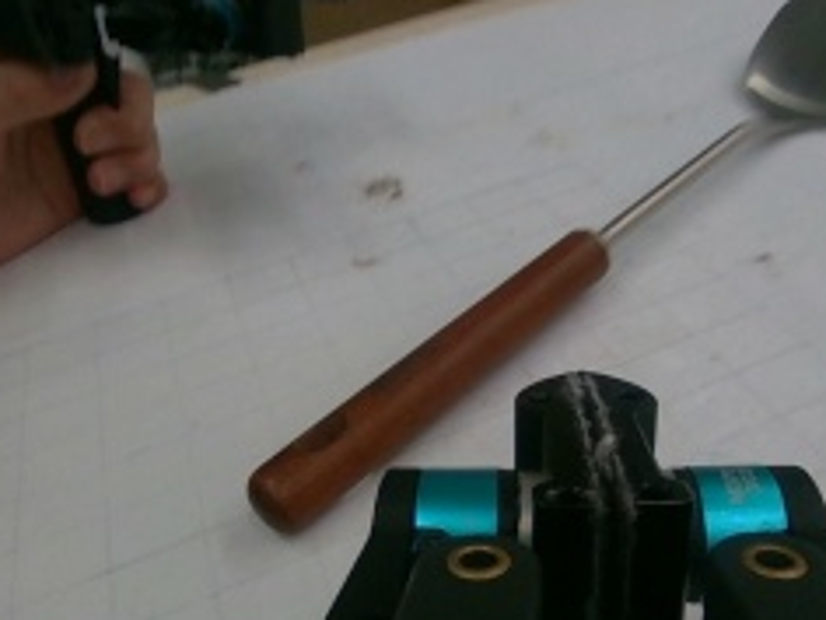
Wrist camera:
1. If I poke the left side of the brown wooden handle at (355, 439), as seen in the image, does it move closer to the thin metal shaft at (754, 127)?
Yes.
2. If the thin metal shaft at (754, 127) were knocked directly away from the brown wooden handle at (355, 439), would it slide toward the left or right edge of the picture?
Right.
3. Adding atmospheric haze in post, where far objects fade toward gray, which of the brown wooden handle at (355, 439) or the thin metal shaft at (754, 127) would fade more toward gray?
The thin metal shaft.
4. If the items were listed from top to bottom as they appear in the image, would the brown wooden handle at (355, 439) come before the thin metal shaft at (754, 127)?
No.
